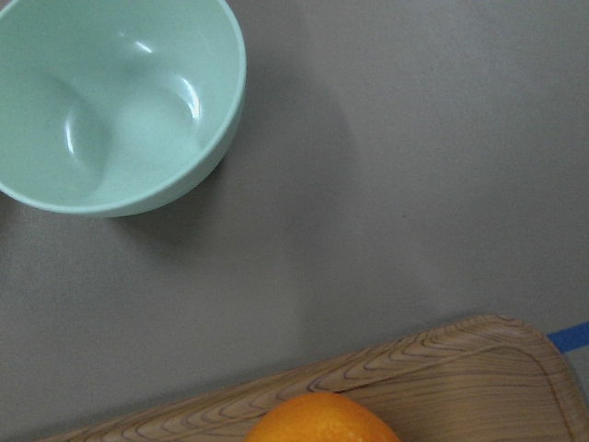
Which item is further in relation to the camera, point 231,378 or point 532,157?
point 532,157

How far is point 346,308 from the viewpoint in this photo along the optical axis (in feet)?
0.703

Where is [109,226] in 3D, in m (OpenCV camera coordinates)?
(-0.102, 0.002, 0.235)

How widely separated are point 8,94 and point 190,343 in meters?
0.155

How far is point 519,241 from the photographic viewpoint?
21.8cm

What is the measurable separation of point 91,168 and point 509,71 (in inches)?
9.52

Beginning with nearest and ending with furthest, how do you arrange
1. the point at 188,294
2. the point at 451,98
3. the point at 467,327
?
the point at 467,327, the point at 188,294, the point at 451,98

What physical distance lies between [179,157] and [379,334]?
14.3 centimetres

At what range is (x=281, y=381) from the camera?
20.0 centimetres

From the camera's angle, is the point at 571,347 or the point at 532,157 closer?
the point at 571,347

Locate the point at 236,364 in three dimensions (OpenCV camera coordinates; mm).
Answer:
(-29, 69, 210)

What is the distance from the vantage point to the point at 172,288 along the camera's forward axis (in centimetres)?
22.3

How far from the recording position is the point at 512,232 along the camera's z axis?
0.719ft

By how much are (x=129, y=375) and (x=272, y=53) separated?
196 millimetres

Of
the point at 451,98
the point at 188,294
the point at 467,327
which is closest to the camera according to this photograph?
the point at 467,327

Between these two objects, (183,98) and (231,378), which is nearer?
(231,378)

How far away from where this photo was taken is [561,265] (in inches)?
8.38

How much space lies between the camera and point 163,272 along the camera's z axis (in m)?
0.226

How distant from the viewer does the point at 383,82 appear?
24.8 cm

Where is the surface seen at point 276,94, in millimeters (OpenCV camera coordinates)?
(-11, -76, 250)

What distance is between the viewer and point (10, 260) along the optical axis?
0.234 metres

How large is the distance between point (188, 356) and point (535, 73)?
0.804 ft

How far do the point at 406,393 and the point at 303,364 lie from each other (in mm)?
49
